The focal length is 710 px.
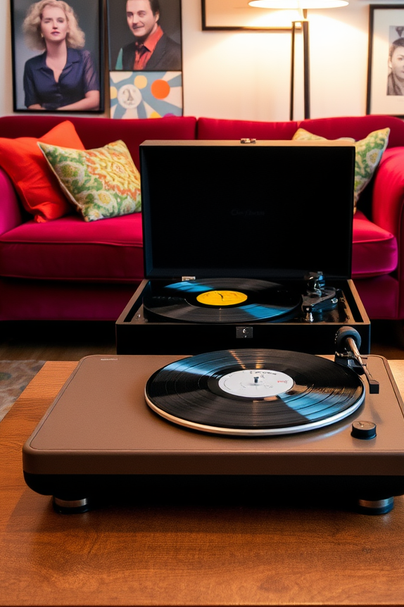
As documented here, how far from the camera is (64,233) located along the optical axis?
2649 millimetres

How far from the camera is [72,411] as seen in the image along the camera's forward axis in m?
0.95

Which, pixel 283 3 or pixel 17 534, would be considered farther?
pixel 283 3

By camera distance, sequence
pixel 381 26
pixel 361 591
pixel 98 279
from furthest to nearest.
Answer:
pixel 381 26, pixel 98 279, pixel 361 591

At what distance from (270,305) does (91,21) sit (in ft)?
8.00

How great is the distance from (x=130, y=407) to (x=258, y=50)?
265 cm

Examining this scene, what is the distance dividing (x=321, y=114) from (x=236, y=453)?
9.00 feet

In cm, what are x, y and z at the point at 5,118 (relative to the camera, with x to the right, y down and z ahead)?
(-86, -82, 317)

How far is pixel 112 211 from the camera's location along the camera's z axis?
279cm

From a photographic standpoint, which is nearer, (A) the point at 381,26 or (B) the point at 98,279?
(B) the point at 98,279

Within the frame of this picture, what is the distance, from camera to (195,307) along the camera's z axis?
132cm

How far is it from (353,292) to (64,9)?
8.14ft

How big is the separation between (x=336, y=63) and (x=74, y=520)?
110 inches

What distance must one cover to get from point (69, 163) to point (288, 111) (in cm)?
113

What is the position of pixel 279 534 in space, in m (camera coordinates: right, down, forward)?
(0.09, 0.27, 0.87)

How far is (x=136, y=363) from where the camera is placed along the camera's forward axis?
1.11 m

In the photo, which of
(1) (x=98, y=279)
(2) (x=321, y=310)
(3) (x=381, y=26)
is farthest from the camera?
(3) (x=381, y=26)

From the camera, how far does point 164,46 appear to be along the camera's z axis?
3.27 metres

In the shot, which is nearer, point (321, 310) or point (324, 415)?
point (324, 415)

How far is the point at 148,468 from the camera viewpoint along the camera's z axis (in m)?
0.84

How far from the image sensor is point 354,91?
3253 mm

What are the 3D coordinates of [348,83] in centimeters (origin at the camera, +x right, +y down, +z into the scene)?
(69, -103, 324)

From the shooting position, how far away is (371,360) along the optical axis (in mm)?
1106
